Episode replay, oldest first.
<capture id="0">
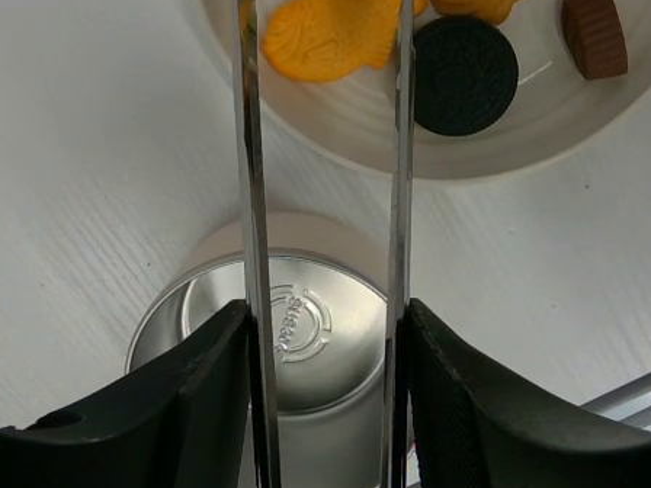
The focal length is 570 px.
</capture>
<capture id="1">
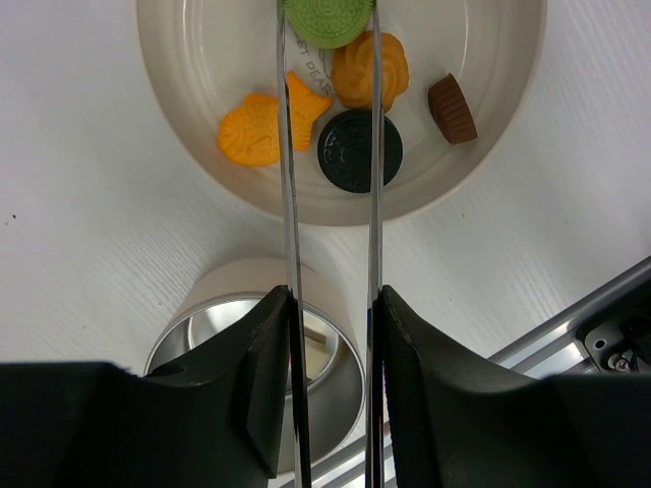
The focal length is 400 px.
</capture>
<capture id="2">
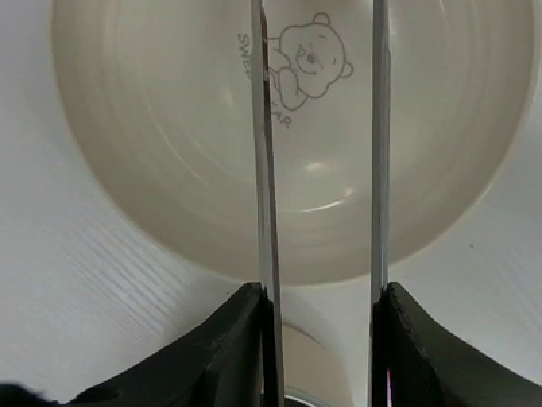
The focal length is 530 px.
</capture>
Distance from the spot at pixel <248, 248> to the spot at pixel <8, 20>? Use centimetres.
14.3

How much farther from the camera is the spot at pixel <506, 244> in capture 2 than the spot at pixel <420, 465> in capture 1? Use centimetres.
19.3

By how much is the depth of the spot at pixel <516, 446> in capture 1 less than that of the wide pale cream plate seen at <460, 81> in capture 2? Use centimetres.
19.5

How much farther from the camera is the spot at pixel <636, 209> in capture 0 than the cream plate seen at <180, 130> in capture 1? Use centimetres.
5.2

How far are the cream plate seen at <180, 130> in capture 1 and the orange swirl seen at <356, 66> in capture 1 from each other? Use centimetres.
9.7

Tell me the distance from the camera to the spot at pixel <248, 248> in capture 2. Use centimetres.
25.6

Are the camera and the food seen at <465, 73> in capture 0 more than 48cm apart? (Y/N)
N

